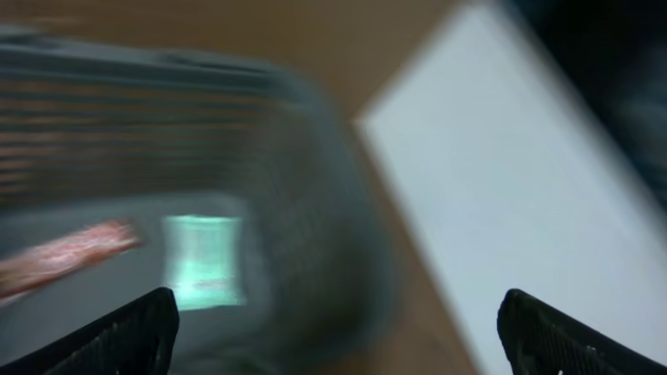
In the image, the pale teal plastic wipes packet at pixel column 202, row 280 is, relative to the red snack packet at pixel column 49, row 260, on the right.
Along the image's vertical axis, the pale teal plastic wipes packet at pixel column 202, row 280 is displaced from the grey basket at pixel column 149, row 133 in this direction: down.
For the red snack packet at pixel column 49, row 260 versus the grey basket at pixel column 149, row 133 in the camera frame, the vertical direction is down.
